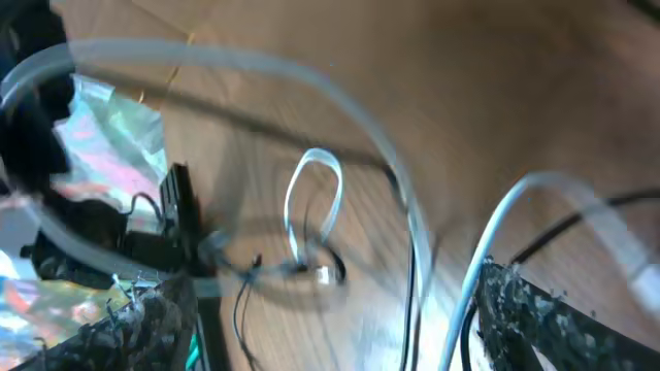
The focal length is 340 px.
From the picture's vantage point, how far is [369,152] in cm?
27.7

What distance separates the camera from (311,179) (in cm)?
32.0

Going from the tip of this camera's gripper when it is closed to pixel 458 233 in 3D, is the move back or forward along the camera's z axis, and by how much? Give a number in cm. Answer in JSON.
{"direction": "forward", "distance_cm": 11.1}

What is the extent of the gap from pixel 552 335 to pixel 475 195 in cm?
15.3

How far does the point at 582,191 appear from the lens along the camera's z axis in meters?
0.167

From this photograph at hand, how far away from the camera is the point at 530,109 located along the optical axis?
19.5 centimetres

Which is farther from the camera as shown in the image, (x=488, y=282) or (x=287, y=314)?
(x=287, y=314)

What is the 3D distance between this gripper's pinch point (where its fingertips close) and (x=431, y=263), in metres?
0.136

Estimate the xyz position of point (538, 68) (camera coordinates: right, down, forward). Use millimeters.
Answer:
(127, -69, 199)

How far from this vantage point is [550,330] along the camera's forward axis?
6.2 cm

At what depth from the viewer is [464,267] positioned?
0.646 feet

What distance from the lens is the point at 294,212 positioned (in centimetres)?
32.6

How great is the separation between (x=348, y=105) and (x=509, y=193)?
0.169 meters

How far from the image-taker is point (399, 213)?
9.42 inches

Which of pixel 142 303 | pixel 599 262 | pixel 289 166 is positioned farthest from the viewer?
pixel 289 166

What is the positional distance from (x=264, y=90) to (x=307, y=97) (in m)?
0.105

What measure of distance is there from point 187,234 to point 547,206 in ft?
1.344

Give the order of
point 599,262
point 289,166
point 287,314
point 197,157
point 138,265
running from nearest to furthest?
point 599,262 < point 287,314 < point 289,166 < point 138,265 < point 197,157

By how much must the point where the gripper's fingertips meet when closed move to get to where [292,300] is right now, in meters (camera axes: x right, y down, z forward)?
(-0.030, 0.067, 0.197)

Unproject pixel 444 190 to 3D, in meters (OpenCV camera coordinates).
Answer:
(0.077, 0.004, 0.220)

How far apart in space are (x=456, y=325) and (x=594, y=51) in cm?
17.0

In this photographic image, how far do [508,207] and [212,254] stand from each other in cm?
34.7

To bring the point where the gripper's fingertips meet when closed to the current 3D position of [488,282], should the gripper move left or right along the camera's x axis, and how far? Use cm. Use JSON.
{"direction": "right", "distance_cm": 4.1}

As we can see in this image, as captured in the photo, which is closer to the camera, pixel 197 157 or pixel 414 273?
pixel 414 273

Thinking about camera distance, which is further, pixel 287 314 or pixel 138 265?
pixel 138 265

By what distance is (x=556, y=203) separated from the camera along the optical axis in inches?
6.81

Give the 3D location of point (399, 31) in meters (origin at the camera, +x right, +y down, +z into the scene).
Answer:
(0.064, -0.134, 0.293)
